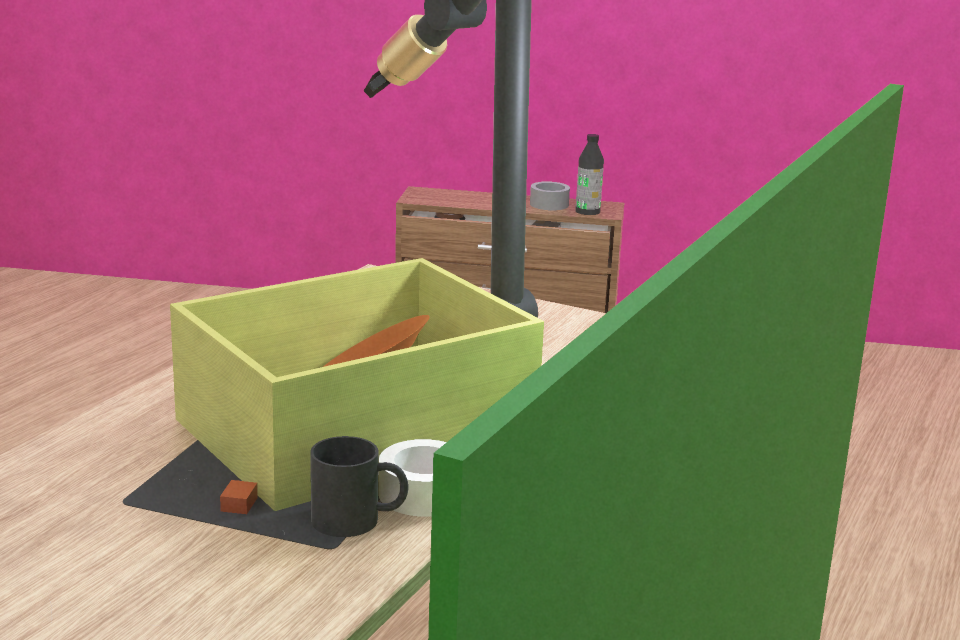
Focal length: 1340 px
Along the viewing direction, how far away is the mug @ (349, 486), in m? Number only.
1.55

Which object, point (288, 363) or the block @ (238, 497), has more distance to the camera?
point (288, 363)

Can you tell how far point (579, 28) is from the camera, in m? Number only.
4.19

Find the depth of point (313, 447). Report lengths in m. Number only.
1.58

Depth comparison between point (217, 400) and point (65, 385): which is farther?
point (65, 385)

hey which is further back, point (8, 621) or point (398, 387)
point (398, 387)

